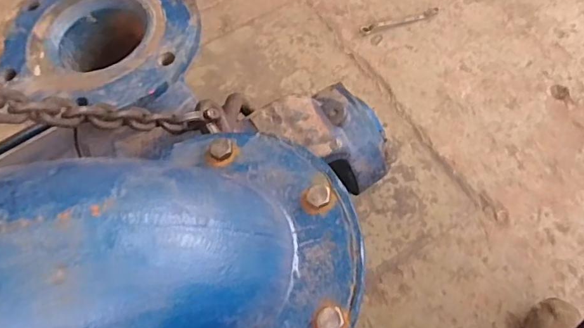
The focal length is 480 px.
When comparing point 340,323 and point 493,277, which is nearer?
point 340,323

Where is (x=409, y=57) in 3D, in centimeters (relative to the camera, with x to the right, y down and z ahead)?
(26.3, -23.7, 101.9)

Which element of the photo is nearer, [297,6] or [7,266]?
[7,266]

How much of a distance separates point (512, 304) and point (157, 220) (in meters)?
0.73

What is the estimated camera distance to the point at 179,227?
0.28 m

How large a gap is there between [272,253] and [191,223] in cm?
6.4

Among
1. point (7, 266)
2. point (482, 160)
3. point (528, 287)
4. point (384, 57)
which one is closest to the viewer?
point (7, 266)

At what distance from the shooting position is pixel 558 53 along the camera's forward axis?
38.37 inches

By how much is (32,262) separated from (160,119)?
173mm

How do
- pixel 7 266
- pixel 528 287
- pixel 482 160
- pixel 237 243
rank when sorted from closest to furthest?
pixel 7 266 < pixel 237 243 < pixel 528 287 < pixel 482 160

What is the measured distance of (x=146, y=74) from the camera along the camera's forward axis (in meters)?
0.46

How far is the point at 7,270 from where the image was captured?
0.25m

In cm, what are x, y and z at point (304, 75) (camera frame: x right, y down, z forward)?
(3.1, -19.7, 104.1)

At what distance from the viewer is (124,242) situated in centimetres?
26.5

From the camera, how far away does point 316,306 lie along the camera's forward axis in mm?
335

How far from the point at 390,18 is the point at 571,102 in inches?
17.10

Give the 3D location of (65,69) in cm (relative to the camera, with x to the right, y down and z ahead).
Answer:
(-21.5, -9.4, 48.4)

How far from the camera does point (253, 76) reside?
1.05 meters

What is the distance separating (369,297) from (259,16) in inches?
26.72

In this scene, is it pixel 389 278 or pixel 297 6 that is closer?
pixel 389 278

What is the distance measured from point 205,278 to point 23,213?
9.6 cm

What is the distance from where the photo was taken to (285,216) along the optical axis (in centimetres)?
35.4

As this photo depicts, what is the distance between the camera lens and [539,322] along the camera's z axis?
75.2 cm
